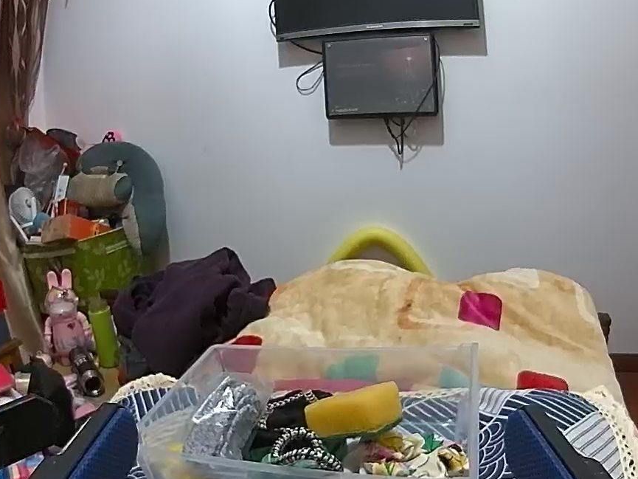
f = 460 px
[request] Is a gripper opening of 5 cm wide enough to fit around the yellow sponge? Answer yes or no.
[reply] yes
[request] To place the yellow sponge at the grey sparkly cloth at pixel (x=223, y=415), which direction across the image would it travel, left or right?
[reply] left
